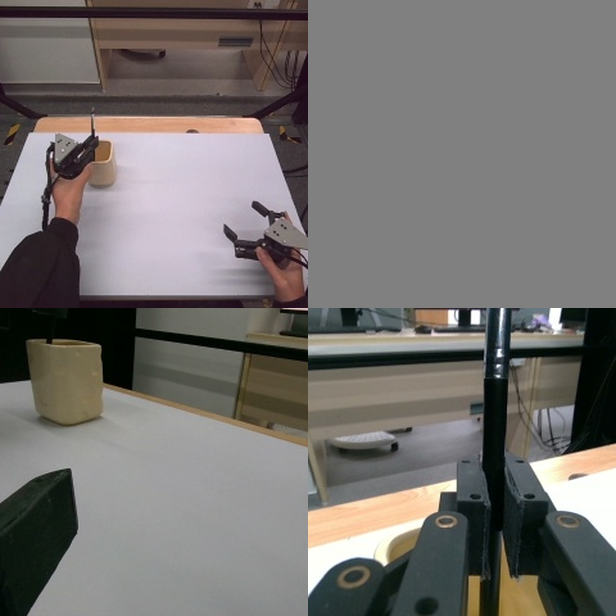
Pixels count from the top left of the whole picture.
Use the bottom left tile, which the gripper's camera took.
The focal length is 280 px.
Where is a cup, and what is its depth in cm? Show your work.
Pixel: (64, 380)
Endpoints: (31, 383), (102, 380)
Apparent size = √((102 − 31)² + (383 − 380)²) = 71 px
Physical size ≈ 9.8 cm
Depth = focal length × physical size / apparent size = 280 × 9.8 / 71 = 38.6 cm
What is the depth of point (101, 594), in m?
0.168
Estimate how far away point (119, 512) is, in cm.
24.0
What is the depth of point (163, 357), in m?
1.734
